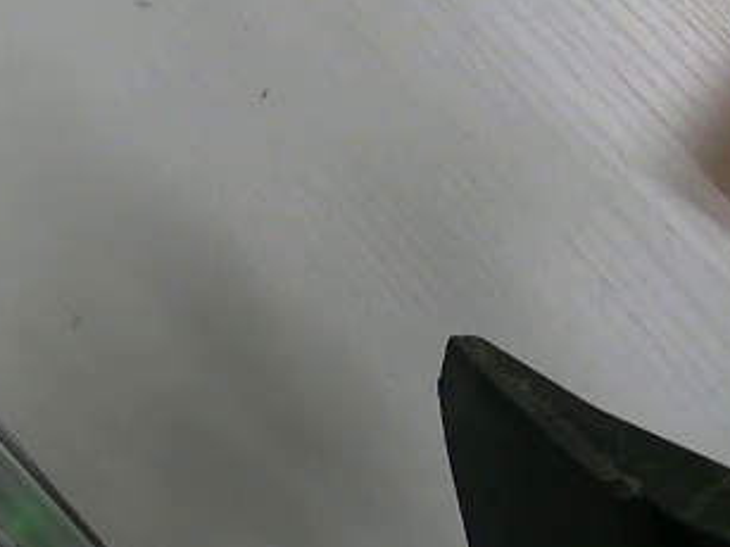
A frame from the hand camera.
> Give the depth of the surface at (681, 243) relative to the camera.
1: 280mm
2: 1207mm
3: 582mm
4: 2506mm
1
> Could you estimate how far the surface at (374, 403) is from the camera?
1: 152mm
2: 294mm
2
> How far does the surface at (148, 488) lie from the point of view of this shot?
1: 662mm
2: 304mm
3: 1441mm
2
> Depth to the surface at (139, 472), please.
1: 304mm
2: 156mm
1
